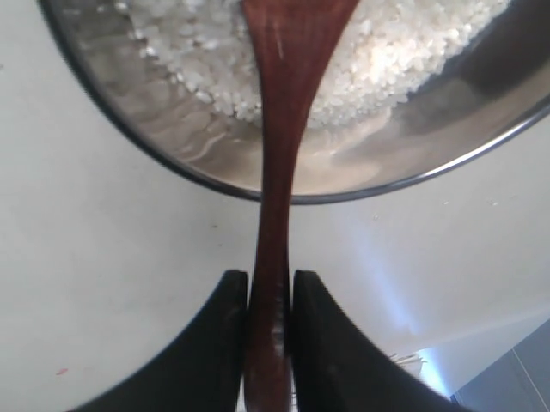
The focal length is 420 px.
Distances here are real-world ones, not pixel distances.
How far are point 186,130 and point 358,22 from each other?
56 millimetres

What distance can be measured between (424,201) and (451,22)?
0.17m

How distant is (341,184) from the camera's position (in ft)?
0.44

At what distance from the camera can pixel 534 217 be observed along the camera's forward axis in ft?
1.17

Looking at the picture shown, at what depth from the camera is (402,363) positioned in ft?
2.03

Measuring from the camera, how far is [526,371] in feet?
4.17

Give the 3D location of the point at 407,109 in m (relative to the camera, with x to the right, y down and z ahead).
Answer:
(0.046, -0.027, 0.145)

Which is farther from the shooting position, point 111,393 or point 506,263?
point 506,263

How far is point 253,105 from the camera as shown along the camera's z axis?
4.84 inches

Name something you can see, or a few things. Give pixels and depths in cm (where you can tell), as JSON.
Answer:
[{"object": "spoon", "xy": [284, 129], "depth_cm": 9.5}, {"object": "bowl", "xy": [172, 129]}]

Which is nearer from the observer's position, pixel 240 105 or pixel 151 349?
pixel 240 105

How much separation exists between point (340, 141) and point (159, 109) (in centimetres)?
6.1

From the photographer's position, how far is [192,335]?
8.2 cm

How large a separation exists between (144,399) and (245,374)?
0.164 feet

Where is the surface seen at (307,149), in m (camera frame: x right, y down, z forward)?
(0.011, -0.013, 0.141)

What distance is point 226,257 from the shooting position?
271 mm

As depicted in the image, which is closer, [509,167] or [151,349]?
[509,167]

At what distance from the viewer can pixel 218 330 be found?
0.276ft
